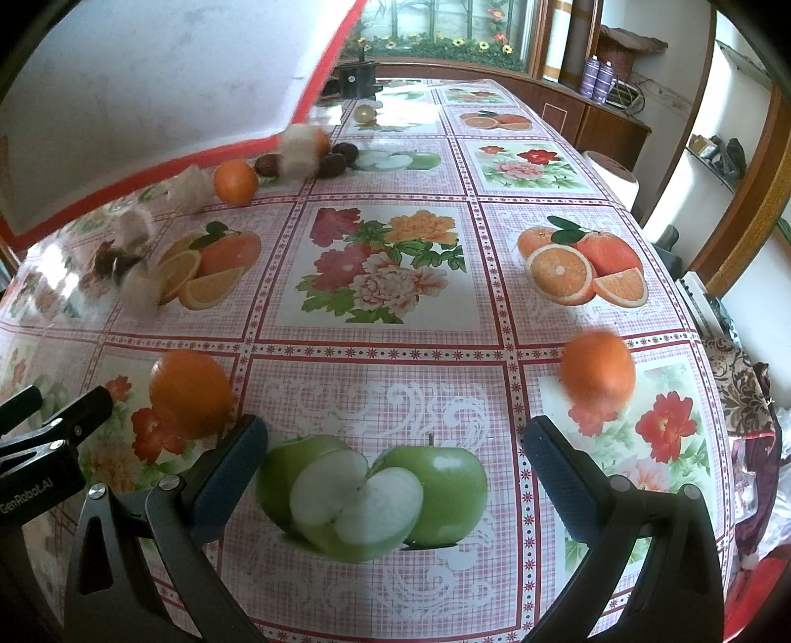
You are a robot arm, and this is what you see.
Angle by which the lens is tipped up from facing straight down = 34 deg
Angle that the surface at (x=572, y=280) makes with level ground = 5 deg
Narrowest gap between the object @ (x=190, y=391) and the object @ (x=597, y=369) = 5.2 inches
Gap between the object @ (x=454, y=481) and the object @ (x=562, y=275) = 3.4 inches
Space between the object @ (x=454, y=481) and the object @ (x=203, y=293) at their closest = 4.6 inches
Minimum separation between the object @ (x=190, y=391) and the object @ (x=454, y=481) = 2.3 inches
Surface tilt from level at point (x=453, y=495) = 2 deg
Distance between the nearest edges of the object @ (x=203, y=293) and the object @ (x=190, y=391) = 1.8 inches
